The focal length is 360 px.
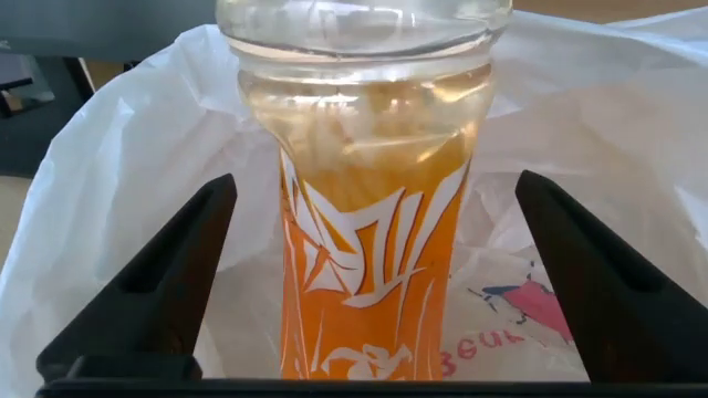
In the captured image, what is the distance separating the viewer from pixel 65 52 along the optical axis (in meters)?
0.370

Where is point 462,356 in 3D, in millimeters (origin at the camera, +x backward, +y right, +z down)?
(-178, 55, 78)

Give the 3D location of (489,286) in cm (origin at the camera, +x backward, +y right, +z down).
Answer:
(-21.3, 8.1, 5.2)

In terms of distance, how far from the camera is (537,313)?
19.6cm

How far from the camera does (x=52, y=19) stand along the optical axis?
13.93 inches

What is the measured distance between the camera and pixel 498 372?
16.9 centimetres

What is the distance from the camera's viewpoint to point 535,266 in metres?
0.220

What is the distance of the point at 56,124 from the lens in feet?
1.495

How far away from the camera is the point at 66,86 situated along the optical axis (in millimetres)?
447

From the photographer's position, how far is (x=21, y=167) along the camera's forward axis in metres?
0.365

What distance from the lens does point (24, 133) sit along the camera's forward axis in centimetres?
43.8
